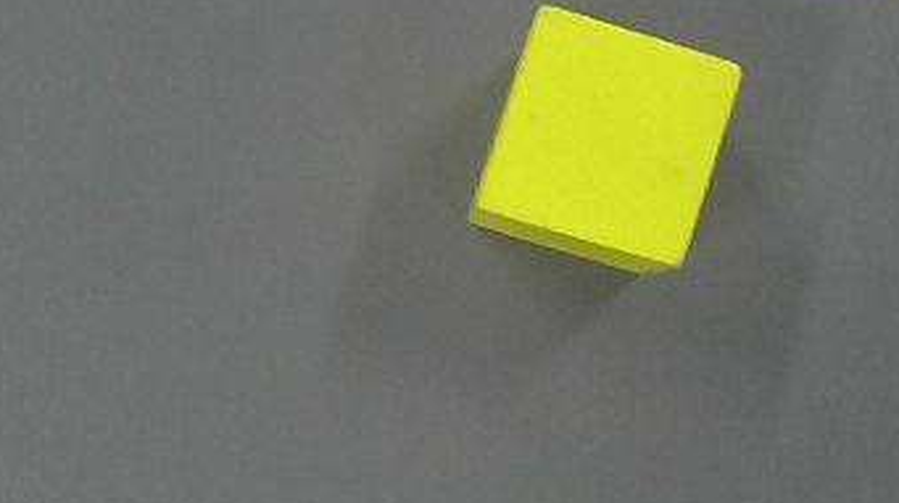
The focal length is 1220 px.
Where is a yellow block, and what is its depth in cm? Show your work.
Location: (599, 169)
Opposite edges: (504, 112), (710, 176)
Span in pixels = sqrt((710 - 504)**2 + (176 - 112)**2) = 216 px
Real span ~ 4.9 cm
Depth = focal length * real span / span in pixels = 1220 * 4.9 / 216 = 27.7 cm
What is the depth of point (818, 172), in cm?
33.2
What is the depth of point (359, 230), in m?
0.323
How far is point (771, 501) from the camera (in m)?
0.333
